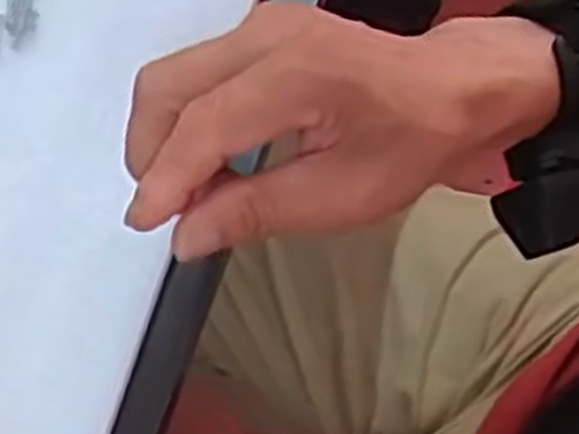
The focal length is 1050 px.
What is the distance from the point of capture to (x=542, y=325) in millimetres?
563

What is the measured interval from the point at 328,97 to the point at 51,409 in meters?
0.17

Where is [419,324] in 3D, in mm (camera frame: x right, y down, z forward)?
(71, 58, 571)

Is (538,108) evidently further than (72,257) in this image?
No

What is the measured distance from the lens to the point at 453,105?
14.33 inches

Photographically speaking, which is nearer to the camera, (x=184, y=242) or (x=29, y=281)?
(x=184, y=242)

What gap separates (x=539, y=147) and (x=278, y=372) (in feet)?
0.92

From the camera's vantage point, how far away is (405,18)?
1.04 m

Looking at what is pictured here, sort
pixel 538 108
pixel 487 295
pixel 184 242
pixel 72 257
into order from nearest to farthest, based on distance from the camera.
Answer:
pixel 184 242, pixel 538 108, pixel 72 257, pixel 487 295

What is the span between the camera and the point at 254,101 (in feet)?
1.05

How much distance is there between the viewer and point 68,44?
1.498 ft

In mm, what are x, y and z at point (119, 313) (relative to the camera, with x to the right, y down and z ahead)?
(-67, 38, 417)

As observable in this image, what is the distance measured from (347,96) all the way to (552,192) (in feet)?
0.37

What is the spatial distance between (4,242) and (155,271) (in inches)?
2.60

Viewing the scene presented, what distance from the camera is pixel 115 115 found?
1.454 ft

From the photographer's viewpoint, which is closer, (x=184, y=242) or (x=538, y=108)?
(x=184, y=242)

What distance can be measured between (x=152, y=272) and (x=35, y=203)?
61mm

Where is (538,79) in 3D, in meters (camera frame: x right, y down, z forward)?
(0.091, -0.051, 0.382)

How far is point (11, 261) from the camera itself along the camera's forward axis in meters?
0.43

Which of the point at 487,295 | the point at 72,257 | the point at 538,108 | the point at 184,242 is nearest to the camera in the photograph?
the point at 184,242

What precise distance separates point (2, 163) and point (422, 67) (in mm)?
188

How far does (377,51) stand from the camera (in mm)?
348

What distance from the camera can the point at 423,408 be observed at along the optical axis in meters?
0.57
